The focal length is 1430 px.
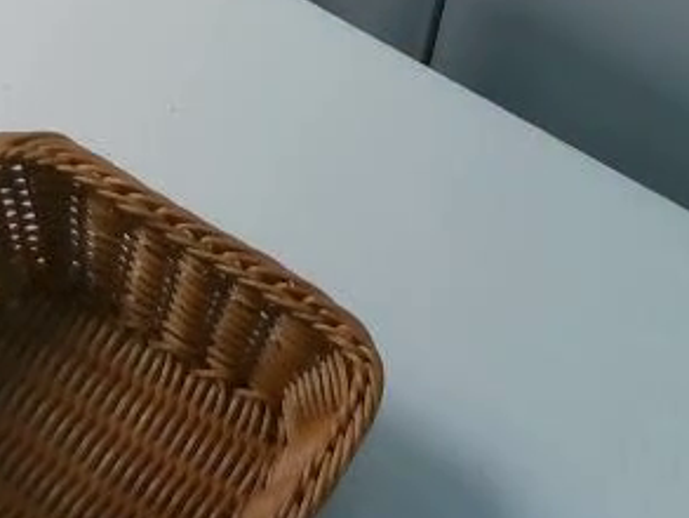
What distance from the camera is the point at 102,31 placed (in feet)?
2.271

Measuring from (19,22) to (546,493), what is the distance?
325 mm

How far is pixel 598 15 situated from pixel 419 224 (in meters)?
0.140

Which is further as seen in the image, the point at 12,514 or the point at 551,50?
the point at 551,50

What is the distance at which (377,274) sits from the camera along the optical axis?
0.649 m

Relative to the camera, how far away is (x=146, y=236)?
57.8cm

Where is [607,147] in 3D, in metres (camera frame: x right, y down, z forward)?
(0.142, -0.060, 0.772)

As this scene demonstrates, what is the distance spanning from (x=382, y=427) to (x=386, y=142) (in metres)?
0.148

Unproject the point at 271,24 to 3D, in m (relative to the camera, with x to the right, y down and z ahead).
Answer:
(-0.035, -0.112, 0.709)

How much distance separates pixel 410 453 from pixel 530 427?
0.056 m

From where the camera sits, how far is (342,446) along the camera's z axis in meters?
0.533

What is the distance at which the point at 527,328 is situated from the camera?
64.6 cm

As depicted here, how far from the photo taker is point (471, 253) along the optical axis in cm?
66.2

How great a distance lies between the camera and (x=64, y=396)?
0.591m

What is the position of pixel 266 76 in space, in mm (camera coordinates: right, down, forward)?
(-36, -86, 694)

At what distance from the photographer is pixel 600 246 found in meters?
0.674

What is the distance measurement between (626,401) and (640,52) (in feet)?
0.591

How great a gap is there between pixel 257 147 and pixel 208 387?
129 mm

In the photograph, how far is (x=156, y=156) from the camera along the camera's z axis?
663mm
